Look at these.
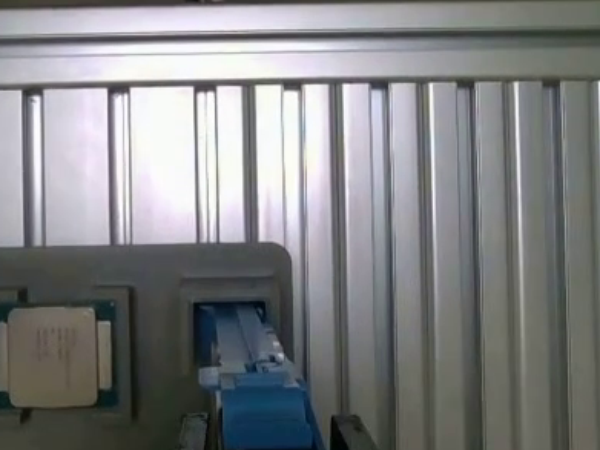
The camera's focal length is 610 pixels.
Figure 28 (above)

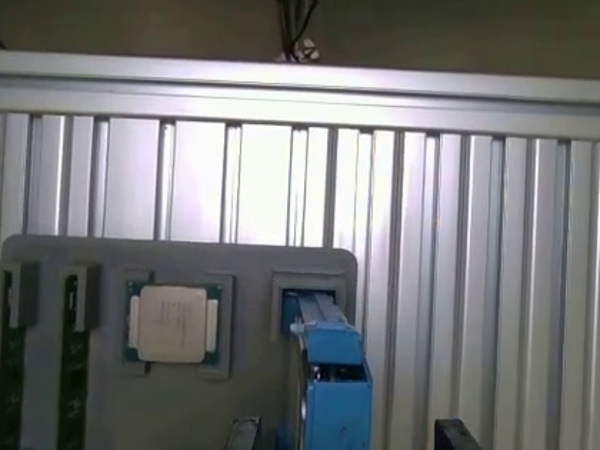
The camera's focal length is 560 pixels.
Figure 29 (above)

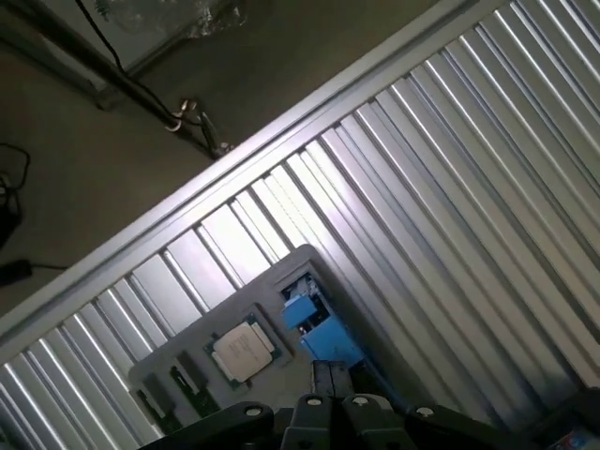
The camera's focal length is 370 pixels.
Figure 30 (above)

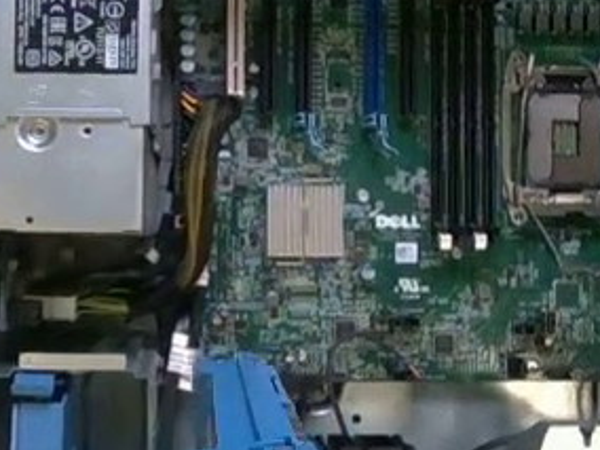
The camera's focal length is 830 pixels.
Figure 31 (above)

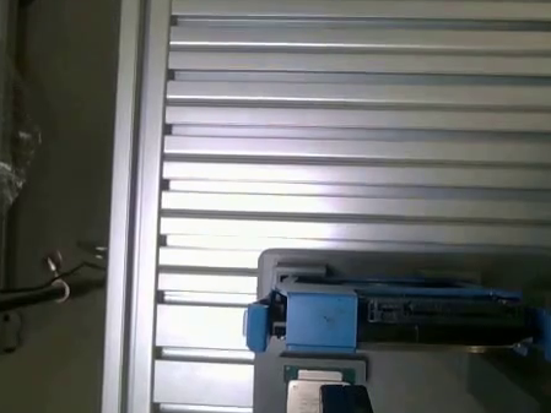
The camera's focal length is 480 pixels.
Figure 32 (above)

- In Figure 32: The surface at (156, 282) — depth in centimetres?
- It's roughly 35 cm from the lens.
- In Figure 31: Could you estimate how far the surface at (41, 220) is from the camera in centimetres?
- Looks like 33 cm.
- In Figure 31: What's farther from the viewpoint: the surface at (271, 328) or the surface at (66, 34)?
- The farther one is the surface at (271, 328).
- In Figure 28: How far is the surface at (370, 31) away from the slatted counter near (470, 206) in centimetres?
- I'd say 9 cm.
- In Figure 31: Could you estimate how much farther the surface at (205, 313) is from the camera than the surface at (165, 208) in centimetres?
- 7 cm, approximately.
